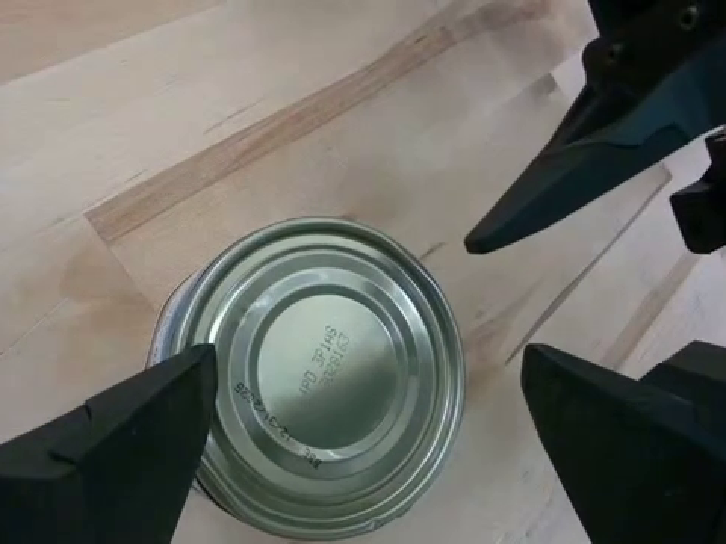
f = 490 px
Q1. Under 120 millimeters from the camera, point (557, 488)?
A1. No

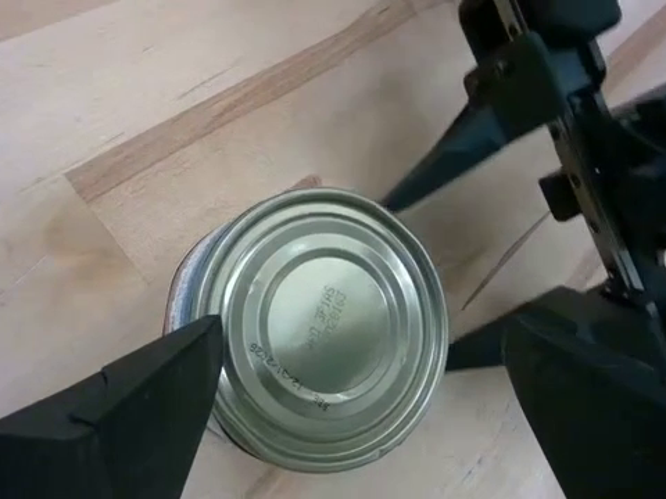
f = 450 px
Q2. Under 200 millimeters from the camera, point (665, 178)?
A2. Yes

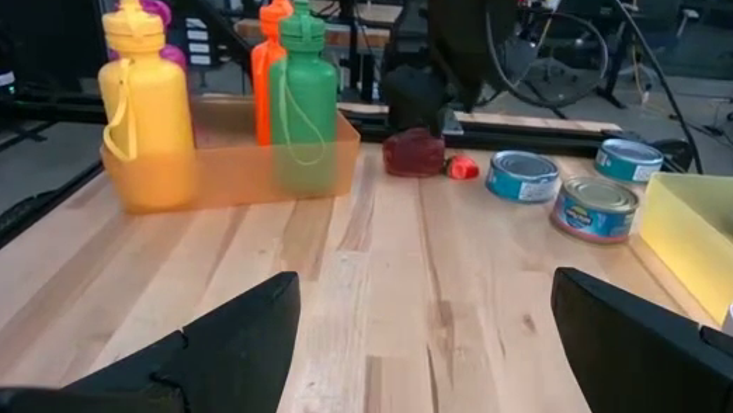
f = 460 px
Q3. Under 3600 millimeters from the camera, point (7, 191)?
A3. Yes

